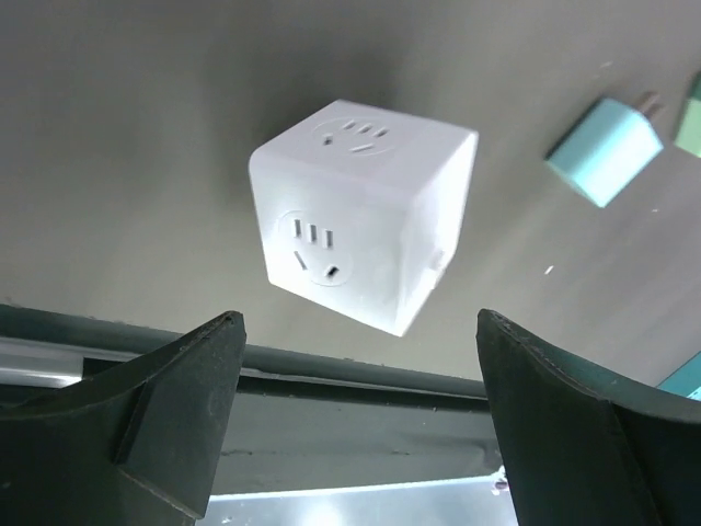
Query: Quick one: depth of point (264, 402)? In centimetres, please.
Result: 28.4 centimetres
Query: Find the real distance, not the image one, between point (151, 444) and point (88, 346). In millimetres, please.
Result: 164 millimetres
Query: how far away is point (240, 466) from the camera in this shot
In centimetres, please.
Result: 31.7 centimetres
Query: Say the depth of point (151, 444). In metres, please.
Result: 0.085 metres
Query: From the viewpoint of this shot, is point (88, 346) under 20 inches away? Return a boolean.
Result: true
